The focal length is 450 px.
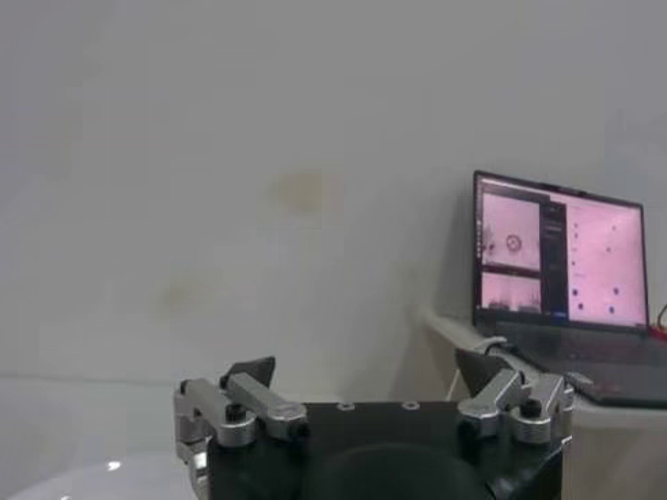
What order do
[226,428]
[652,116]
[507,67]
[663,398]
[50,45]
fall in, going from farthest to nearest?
[652,116], [507,67], [50,45], [663,398], [226,428]

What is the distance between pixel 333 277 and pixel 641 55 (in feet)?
2.292

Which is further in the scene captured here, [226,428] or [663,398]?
[663,398]

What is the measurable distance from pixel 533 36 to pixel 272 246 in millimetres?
565

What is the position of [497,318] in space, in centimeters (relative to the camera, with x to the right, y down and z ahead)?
(25.5, 10.6, 68.4)

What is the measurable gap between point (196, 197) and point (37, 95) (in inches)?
9.62

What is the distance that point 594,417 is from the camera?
430mm

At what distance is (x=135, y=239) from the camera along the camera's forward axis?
654 mm

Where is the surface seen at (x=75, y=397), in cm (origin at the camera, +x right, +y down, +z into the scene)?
(-34.5, 19.7, 60.1)

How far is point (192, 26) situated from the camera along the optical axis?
638 millimetres

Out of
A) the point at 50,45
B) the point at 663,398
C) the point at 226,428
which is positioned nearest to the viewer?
the point at 226,428

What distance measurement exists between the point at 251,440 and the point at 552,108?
812mm

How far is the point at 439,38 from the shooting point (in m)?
0.717

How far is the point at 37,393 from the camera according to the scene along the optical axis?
59.5cm

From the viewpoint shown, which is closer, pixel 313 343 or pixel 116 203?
pixel 116 203

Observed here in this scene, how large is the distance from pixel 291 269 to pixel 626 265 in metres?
0.597

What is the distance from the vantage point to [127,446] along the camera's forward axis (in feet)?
1.676

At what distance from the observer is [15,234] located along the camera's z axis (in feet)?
2.043

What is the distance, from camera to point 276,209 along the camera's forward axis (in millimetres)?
692

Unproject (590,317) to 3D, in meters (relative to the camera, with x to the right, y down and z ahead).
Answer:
(0.432, 0.113, 0.734)

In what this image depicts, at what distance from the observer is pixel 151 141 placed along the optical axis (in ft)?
2.109

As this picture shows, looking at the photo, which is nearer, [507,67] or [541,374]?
[541,374]

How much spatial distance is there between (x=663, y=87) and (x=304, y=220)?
0.725m
